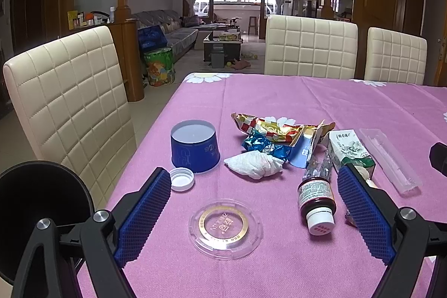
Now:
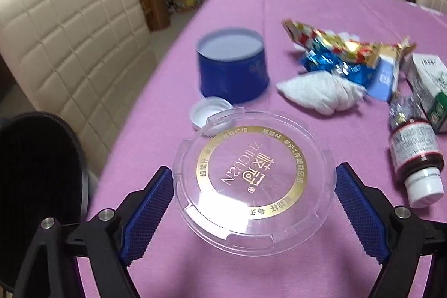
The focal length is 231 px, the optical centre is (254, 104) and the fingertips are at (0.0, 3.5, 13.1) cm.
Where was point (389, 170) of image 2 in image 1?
[298, 212]
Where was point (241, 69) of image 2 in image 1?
[200, 149]
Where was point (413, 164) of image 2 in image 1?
[309, 205]
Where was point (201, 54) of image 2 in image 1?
[173, 138]
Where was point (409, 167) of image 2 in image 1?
[307, 207]
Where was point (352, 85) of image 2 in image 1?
[274, 158]
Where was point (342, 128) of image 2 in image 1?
[268, 188]
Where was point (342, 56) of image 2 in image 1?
[274, 138]
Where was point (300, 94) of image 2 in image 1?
[238, 166]
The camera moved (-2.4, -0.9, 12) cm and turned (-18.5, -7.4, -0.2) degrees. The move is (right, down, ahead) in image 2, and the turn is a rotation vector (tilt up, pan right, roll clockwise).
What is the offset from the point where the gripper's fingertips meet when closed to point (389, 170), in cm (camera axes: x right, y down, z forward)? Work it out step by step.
In image 1: (298, 212)
Lens distortion: too large to triangulate
Depth by eye ≈ 17.3 cm
Right of the camera ≈ 11.9 cm
Down from the camera ≈ 5.7 cm
From the fingertips = (right, down, depth) - fingertips = (11.9, 5.7, 17.3) - (0.0, 3.5, 13.1) = (11.9, 2.2, 4.2) cm
Between the fingers? no
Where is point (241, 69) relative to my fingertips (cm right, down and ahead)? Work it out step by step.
In image 1: (200, 149)
Lens distortion: too large to triangulate
Depth by eye ≈ 21.5 cm
Right of the camera = (x - centre x) * depth / focal length = (241 - 254) * 21.5 / 231 = -1.2 cm
Down from the camera = (y - centre y) * depth / focal length = (69 - 104) * 21.5 / 231 = -3.3 cm
From the fingertips = (right, down, depth) - fingertips = (-1.2, -3.3, 21.5) - (0.0, 3.5, 13.1) = (-1.2, -6.8, 8.4) cm
Between the fingers? no
